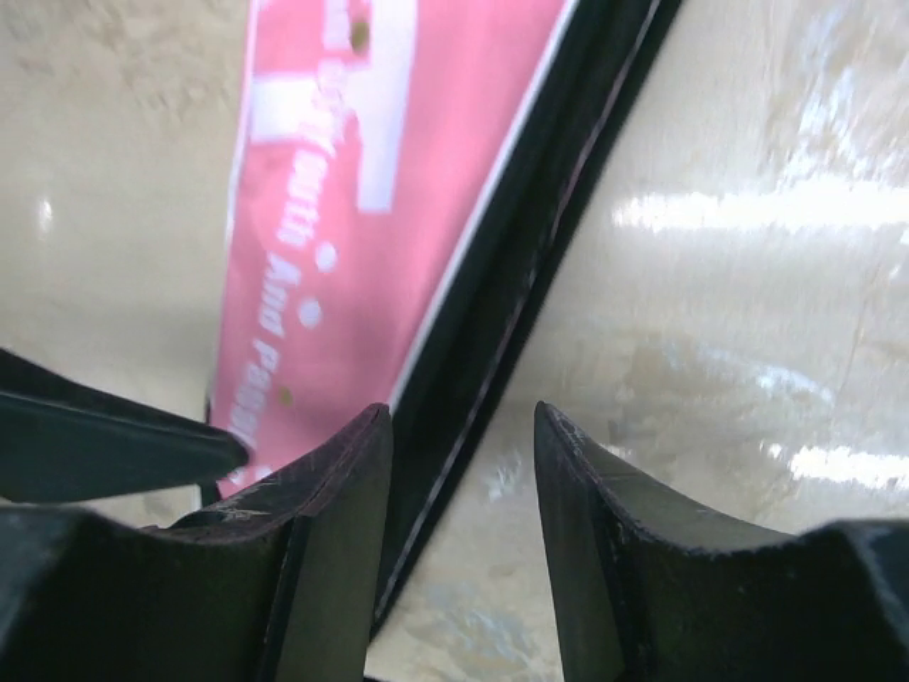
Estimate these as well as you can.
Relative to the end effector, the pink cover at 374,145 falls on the left.
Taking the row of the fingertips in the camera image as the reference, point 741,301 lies above it.
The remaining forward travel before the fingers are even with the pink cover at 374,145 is 11.8 cm.
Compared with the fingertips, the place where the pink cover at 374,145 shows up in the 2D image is higher.
